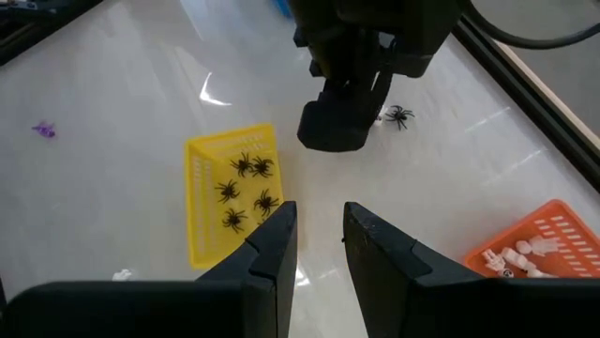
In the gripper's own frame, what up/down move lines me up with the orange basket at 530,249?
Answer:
Move the gripper 13.6 centimetres down.
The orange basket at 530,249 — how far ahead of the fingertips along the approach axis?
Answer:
Approx. 17.2 centimetres.
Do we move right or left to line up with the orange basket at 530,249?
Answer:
Right, that's it.
